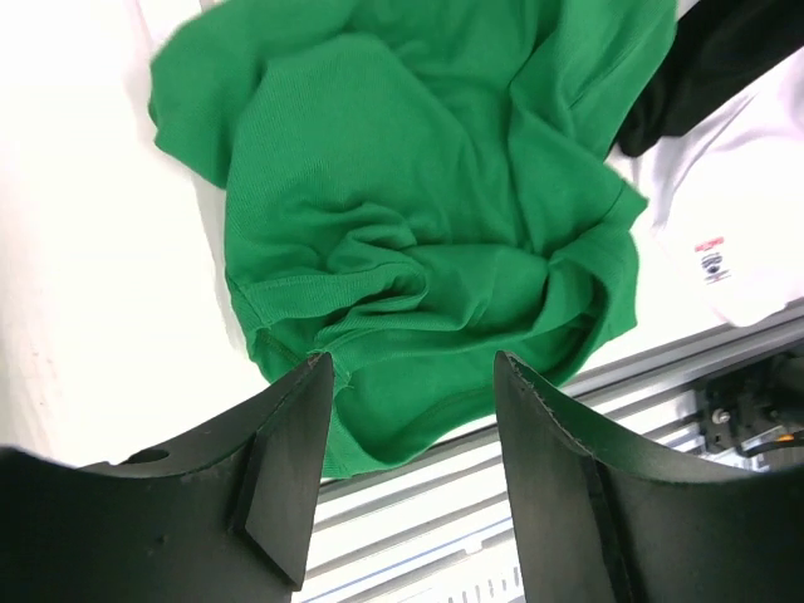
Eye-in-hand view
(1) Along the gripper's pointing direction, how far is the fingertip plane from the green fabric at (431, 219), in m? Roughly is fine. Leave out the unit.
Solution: 0.16
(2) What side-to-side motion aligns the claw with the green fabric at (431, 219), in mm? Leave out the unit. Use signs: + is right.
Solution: +12
